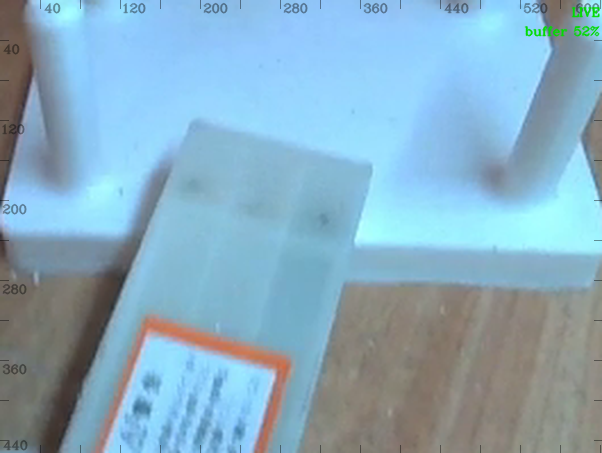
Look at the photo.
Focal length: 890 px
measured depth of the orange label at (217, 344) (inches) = 8
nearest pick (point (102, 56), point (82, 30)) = point (82, 30)
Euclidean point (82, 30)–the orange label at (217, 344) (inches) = 3
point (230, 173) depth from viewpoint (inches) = 9
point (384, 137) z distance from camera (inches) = 10
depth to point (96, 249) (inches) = 9
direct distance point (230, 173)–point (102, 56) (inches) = 3
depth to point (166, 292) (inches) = 8
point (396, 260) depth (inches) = 9
